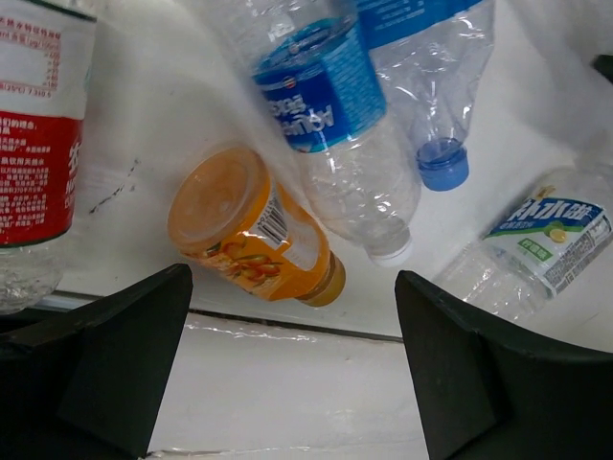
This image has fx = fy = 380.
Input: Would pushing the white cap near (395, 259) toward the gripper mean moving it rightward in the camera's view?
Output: No
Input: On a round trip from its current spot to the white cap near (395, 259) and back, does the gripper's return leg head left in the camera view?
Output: Yes
